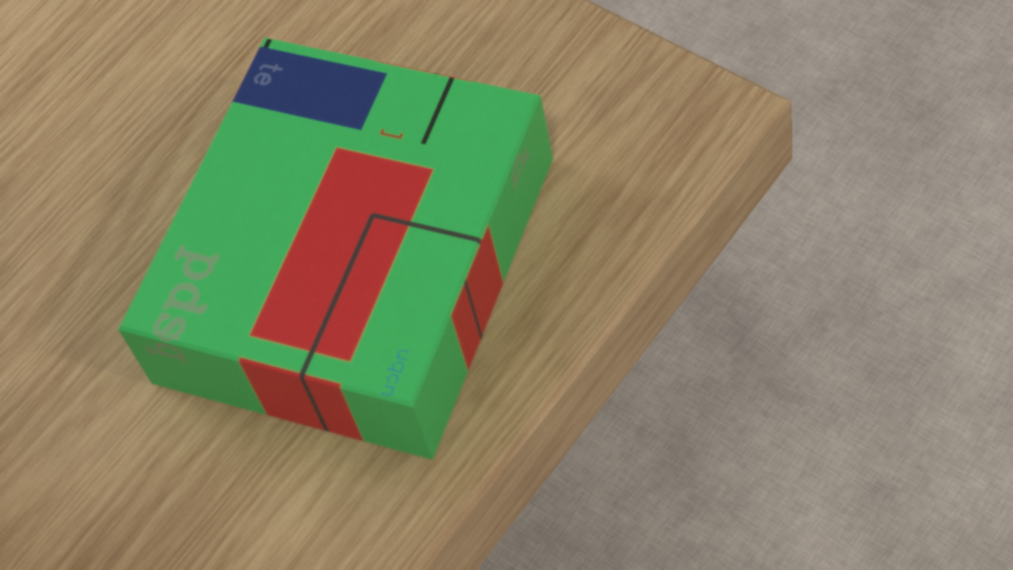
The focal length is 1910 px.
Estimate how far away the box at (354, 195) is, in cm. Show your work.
Physical span: about 9.0 cm
Endpoints: (267, 414), (406, 67)
Span in pixels = sqrt((406 - 267)^2 + (414 - 67)^2) = 374 px
Depth = focal length * physical span / span in pixels = 1910 * 9.0 / 374 = 46.0 cm
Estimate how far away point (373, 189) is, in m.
0.442
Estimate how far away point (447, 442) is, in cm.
43.8
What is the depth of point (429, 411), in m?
0.425
